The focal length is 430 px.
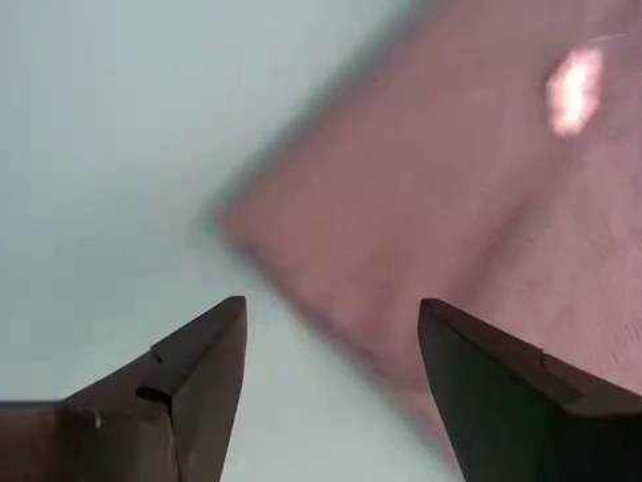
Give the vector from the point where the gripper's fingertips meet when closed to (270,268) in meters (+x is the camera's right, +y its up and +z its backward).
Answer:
(-0.023, 0.009, -0.055)

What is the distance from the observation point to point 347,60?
0.179 m

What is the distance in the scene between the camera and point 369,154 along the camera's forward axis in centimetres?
18.6

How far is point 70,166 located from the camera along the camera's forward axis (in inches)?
5.00

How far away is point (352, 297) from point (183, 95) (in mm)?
104

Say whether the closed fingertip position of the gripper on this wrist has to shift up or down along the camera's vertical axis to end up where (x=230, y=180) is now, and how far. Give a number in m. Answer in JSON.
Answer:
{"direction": "up", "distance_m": 0.041}

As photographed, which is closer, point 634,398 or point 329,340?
point 634,398

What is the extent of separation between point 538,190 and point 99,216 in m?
0.220

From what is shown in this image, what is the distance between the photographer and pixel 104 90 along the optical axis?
0.429ft

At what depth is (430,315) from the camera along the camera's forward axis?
10.0 centimetres

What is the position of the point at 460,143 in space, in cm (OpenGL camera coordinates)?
(6.7, 4.7, -21.3)

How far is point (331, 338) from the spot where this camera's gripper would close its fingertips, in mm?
75

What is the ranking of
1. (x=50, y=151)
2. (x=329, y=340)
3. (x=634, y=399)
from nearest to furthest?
(x=634, y=399) → (x=50, y=151) → (x=329, y=340)

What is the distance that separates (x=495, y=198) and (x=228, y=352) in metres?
0.185

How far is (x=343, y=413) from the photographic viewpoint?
189 millimetres

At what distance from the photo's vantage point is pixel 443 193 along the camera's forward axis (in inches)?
8.22

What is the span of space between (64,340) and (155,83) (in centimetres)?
8.7

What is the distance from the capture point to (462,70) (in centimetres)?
21.1

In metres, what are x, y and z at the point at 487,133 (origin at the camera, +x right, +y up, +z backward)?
(0.083, 0.054, -0.222)

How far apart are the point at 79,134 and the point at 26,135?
0.57 inches

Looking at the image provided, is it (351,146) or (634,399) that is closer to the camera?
(634,399)

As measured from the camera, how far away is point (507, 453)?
72 millimetres

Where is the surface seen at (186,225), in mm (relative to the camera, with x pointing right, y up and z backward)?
(-47, 5, -146)

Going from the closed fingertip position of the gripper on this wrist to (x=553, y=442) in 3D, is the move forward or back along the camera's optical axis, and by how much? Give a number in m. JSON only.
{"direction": "back", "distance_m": 0.048}

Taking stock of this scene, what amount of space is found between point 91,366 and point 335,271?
0.096 m

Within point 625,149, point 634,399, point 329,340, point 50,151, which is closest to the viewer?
point 634,399

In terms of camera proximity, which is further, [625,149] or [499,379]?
[625,149]
